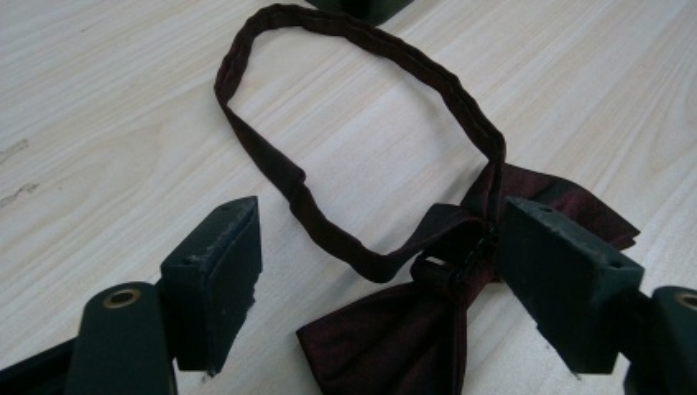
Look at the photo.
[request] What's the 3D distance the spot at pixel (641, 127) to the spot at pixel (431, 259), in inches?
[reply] 5.5
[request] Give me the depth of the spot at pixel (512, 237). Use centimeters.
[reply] 9.2
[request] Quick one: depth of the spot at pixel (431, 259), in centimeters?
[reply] 12.0
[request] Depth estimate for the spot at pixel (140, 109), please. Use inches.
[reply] 7.0
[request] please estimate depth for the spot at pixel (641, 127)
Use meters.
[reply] 0.173
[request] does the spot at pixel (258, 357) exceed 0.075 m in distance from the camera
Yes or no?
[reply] Yes.
